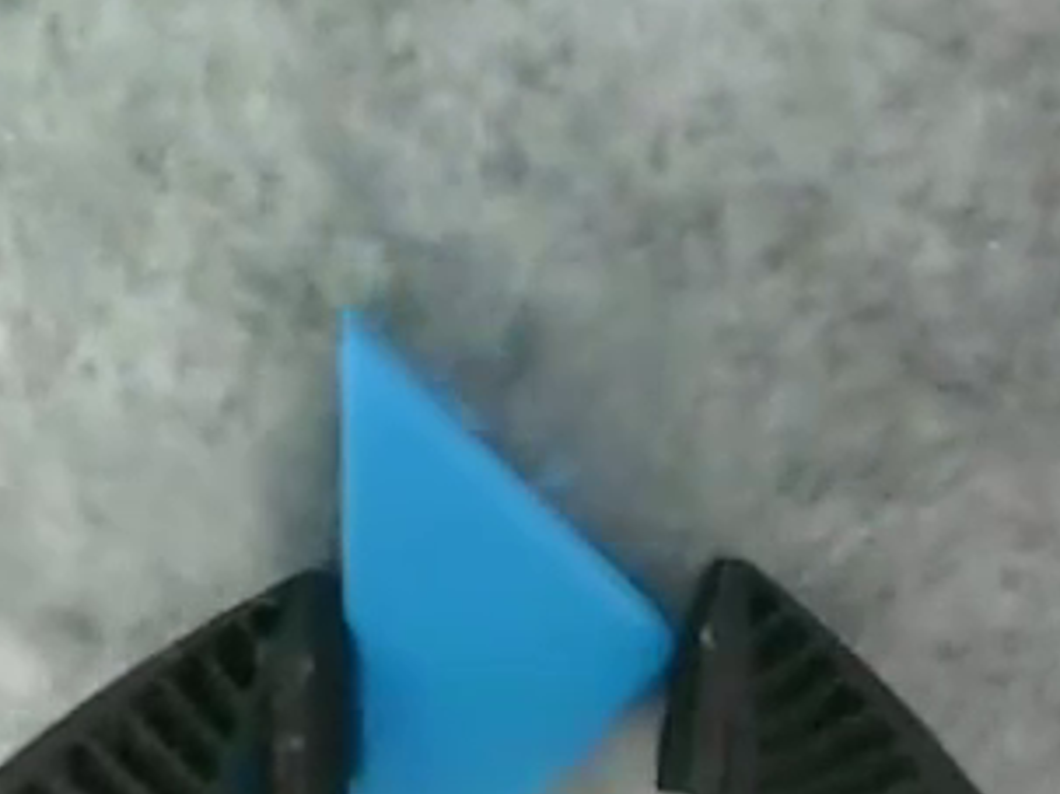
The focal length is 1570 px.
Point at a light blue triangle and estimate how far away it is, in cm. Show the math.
Pixel: (456, 554)
Opposite edges: (356, 641), (671, 635)
Size in pixels = √((671 − 356)² + (641 − 635)²) = 315 px
Actual size ≈ 2.3 cm
Depth = focal length × actual size ÷ size in pixels = 1570 × 2.3 ÷ 315 = 11.5 cm
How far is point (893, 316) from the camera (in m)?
0.118
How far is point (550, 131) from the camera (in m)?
0.114
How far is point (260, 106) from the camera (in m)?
0.113
